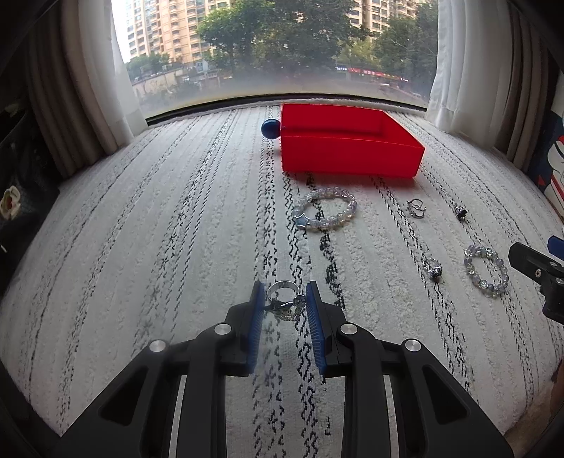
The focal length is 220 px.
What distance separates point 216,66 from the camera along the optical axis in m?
0.469

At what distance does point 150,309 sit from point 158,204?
0.153m

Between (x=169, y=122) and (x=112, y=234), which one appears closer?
(x=112, y=234)

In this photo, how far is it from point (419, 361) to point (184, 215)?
25.4 centimetres

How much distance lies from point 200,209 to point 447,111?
69.3 centimetres

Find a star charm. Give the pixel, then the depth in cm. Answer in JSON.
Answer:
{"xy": [302, 221], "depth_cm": 21.3}

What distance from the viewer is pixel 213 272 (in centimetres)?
18.3

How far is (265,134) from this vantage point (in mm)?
315

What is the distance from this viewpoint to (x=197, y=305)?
161mm

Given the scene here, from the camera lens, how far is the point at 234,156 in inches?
12.87

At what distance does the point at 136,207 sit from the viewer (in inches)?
10.12

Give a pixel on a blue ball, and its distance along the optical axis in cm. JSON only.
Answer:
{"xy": [270, 128], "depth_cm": 30.5}

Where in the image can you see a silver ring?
[282, 292]

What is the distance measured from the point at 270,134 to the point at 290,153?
8.2 centimetres

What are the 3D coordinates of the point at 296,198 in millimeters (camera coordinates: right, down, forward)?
(17, -41, 246)

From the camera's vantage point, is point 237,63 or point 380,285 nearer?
point 380,285

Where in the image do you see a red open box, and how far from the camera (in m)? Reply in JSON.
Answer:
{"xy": [348, 150], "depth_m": 0.248}

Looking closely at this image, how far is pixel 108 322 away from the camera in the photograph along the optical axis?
144 mm

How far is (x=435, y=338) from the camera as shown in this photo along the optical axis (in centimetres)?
12.7

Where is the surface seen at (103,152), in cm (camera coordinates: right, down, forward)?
(-51.4, -23.8, 43.6)

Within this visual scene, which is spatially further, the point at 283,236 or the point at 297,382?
the point at 283,236
